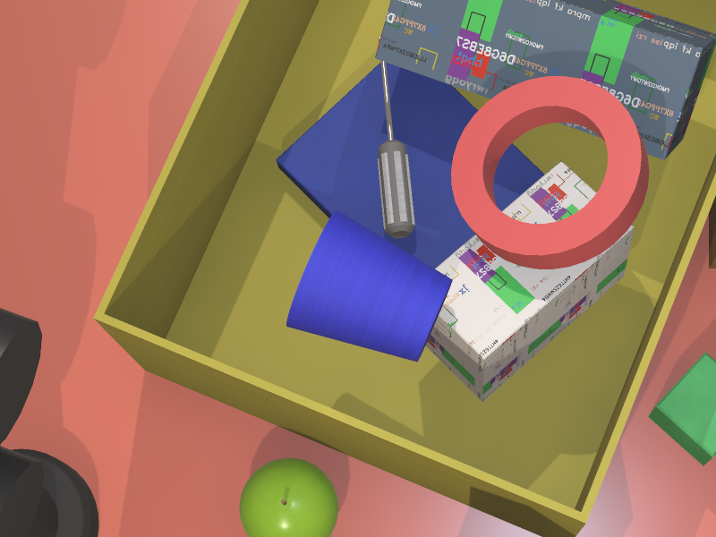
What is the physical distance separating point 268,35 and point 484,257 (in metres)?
0.204

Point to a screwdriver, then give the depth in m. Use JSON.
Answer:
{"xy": [395, 177], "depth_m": 1.140}

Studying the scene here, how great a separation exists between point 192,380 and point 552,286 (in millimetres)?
234

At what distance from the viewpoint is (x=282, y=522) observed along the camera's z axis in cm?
108.2

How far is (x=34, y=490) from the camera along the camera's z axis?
982 mm

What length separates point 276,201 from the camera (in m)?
1.185

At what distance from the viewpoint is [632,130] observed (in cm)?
102.8

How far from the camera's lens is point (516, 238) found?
1.029 meters

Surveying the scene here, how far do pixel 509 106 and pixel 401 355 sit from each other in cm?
17.0

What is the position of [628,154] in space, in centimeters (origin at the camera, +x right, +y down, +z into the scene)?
(15.8, -6.7, 102.3)

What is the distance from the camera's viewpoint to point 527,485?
44.54 inches

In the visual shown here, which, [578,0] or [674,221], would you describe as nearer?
[578,0]

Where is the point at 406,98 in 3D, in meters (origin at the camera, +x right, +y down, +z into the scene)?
(0.033, -0.114, 1.174)

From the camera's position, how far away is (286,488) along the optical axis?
108.6 cm

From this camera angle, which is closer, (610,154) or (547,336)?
(610,154)

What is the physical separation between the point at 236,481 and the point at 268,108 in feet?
0.831

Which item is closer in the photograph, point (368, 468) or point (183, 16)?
point (368, 468)

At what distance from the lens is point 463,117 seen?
1169mm
